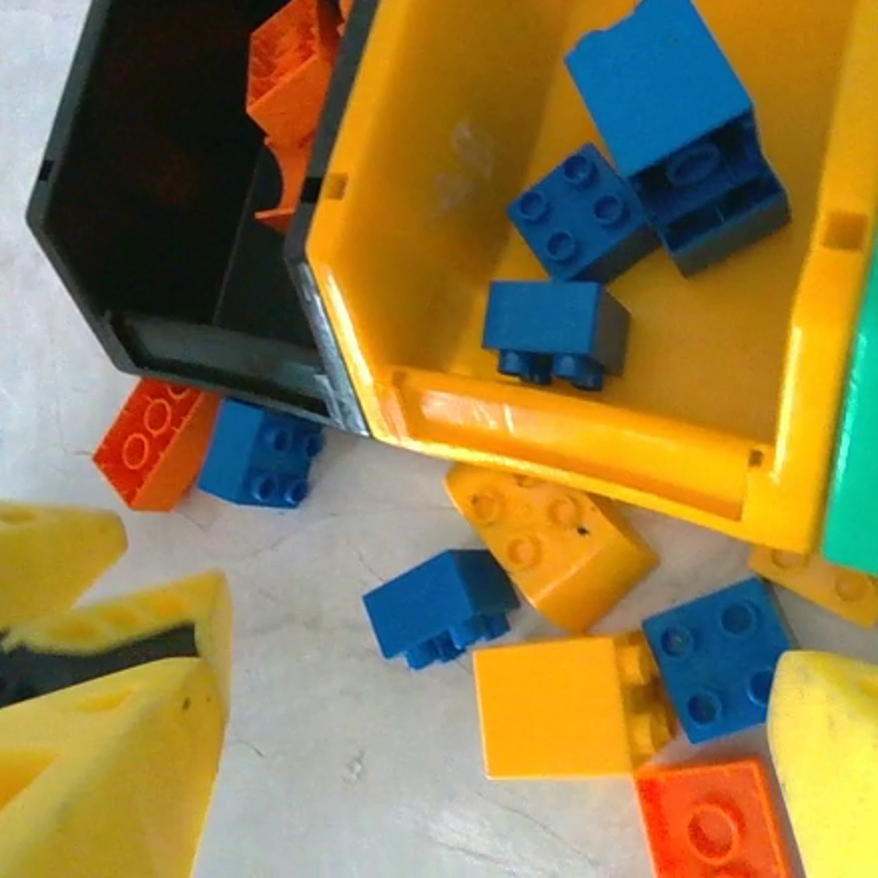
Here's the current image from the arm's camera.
gripper too close to the yellow-orange bin at pixel (x=450, y=37). which way should it move sideways, left or right?
1) right 2) left
1
Find the yellow-orange bin at pixel (x=450, y=37) in the image. Is the black bin at pixel (x=149, y=157) to the right or left of it?
1) left 2) right
1
